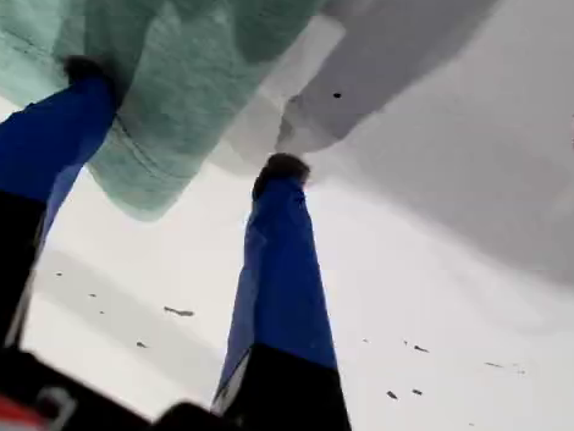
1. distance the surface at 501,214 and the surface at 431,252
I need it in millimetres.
~22 millimetres
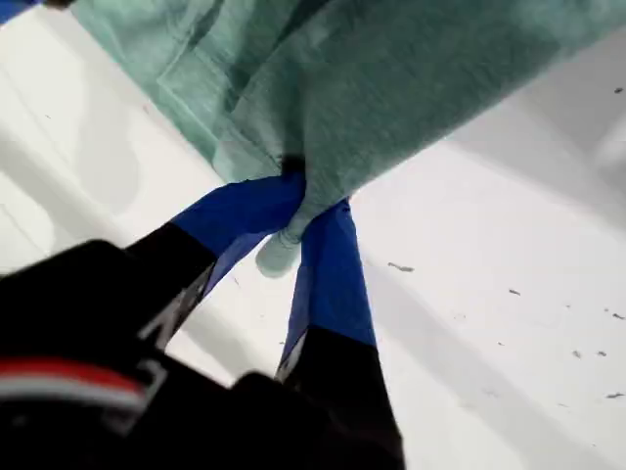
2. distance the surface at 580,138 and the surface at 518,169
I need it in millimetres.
~22 millimetres
